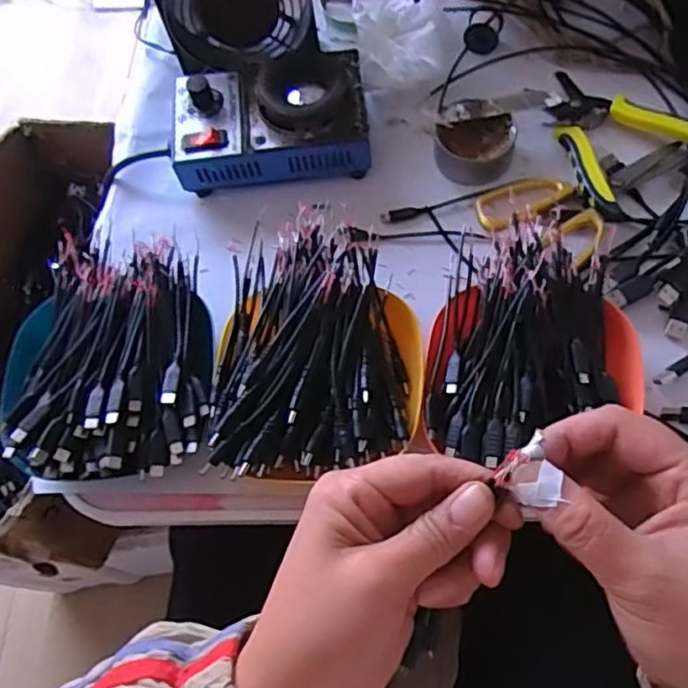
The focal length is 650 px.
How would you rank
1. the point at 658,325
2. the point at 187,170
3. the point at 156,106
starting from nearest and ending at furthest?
the point at 658,325 < the point at 187,170 < the point at 156,106

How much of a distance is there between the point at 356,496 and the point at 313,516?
2.0cm

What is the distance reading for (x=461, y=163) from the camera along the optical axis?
0.52 meters

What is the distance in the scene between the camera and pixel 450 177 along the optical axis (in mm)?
526

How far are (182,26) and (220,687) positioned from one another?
49.1 centimetres

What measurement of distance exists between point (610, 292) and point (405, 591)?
0.963 feet

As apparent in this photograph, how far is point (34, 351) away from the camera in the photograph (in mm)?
458

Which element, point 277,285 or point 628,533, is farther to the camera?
point 277,285

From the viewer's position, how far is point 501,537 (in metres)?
0.25

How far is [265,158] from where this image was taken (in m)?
0.51

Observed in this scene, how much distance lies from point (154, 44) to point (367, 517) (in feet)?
1.68

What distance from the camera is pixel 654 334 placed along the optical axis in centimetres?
44.0

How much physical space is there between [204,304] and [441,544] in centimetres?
27.4

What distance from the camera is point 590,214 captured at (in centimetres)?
47.0

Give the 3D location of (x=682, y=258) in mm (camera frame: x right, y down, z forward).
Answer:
(240, -61, 448)

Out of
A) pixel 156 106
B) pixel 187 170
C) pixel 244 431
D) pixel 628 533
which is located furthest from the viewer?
pixel 156 106

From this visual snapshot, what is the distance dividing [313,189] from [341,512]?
1.044ft

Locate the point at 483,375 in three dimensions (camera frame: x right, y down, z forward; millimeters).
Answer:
(89, 20, 406)

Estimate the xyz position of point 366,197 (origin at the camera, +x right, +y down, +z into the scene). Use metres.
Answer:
(0.019, -0.113, 0.520)

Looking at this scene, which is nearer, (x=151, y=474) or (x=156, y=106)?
(x=151, y=474)

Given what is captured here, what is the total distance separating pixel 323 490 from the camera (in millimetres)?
269

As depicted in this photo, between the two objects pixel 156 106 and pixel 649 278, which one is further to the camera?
pixel 156 106

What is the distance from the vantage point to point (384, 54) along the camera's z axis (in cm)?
54.2
